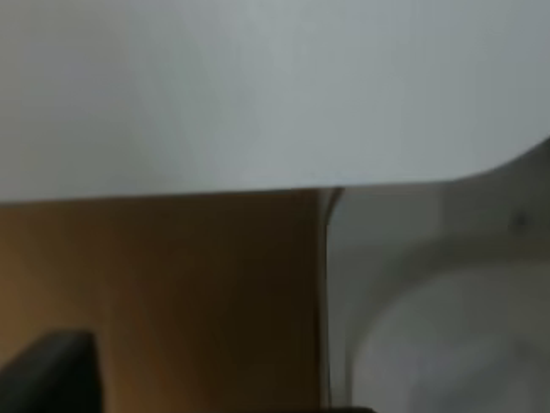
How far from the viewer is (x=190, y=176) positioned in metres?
0.31

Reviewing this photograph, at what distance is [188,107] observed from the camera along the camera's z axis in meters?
0.29

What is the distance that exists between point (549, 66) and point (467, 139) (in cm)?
3.3

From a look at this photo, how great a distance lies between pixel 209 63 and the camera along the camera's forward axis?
28.4cm

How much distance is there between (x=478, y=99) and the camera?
0.30 m

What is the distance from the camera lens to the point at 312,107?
0.29 metres

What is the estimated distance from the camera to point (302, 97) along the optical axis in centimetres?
29.2

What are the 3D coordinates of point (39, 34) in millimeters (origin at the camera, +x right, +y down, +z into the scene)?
(-62, -45, 275)

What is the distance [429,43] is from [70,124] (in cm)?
10.3

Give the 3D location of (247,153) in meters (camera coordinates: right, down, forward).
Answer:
(-0.008, -0.016, 0.303)

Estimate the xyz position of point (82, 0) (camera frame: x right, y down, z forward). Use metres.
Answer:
(-0.050, -0.054, 0.270)

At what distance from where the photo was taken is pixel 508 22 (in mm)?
285

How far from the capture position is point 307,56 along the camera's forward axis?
0.28 m

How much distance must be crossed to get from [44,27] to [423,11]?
102 millimetres

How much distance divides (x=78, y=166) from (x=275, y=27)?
71mm

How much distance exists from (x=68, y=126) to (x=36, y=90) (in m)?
0.01

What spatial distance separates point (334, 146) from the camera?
11.99 inches
